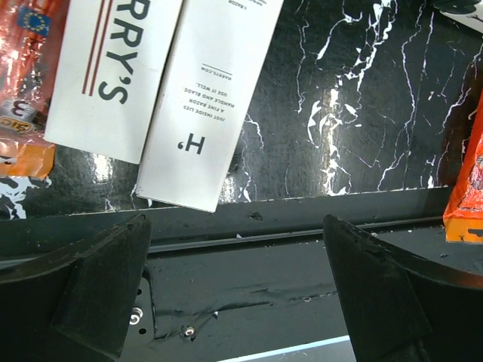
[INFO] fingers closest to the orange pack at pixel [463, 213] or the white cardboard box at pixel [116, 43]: the white cardboard box
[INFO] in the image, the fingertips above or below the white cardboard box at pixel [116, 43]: below
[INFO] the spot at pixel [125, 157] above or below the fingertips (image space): above
